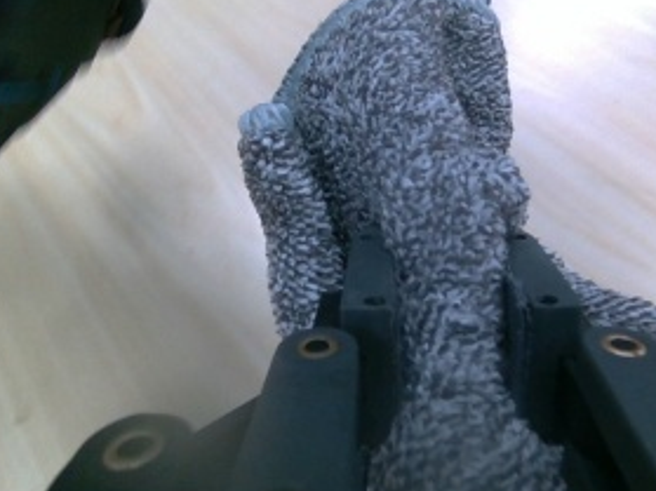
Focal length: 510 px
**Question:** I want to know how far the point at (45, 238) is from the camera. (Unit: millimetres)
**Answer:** It's about 251 millimetres away.

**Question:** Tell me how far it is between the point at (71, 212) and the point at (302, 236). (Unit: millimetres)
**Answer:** About 194 millimetres.

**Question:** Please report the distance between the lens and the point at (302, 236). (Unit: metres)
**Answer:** About 0.102 metres from the camera.

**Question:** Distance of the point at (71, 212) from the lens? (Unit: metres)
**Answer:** Approximately 0.258 metres.

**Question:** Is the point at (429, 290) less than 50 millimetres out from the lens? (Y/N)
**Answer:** N

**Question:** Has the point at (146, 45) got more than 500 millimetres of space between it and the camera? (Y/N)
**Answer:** N

